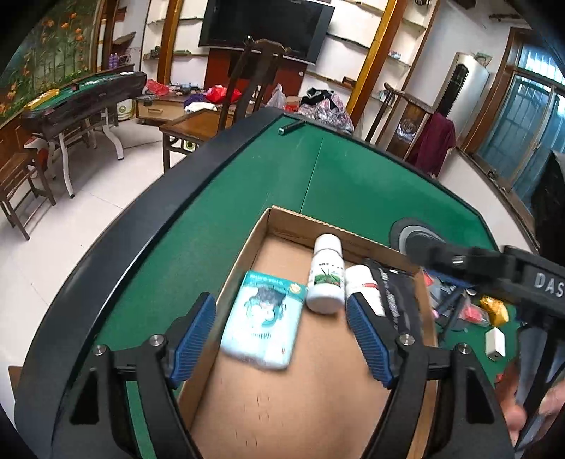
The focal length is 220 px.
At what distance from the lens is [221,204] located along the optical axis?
0.848 ft

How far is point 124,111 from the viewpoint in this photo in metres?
1.761

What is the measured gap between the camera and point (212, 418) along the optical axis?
0.363ft

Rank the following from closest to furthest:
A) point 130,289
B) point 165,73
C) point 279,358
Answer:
point 279,358, point 130,289, point 165,73

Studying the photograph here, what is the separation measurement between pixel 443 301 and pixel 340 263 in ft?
0.613

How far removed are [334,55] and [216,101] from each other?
47.29 inches

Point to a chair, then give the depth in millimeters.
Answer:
(254, 73), 770 millimeters

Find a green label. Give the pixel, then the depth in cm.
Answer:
(325,279), 17.9 cm

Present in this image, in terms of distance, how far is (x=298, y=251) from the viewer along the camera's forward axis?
9.42 inches

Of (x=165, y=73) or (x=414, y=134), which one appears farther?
(x=165, y=73)

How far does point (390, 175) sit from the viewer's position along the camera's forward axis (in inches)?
18.71

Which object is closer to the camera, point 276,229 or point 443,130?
point 276,229

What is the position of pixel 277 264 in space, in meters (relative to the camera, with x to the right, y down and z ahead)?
(-0.004, 0.027, 0.221)

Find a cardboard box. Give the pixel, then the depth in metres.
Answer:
[282, 220], 0.229 metres

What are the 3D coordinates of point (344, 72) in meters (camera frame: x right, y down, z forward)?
(0.583, -1.553, 1.549)

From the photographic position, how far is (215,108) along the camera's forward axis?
1.451 meters

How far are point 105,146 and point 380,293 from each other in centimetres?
238.9

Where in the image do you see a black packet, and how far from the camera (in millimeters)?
(398, 300), 178 millimeters

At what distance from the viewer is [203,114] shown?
1.135m

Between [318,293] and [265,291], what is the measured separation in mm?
43

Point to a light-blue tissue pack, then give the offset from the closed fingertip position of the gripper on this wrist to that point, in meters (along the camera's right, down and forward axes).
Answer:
(263, 323), offset (-0.013, 0.028, 0.022)

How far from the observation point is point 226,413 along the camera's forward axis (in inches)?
4.59

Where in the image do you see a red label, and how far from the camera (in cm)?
[372,286], 18.5 cm
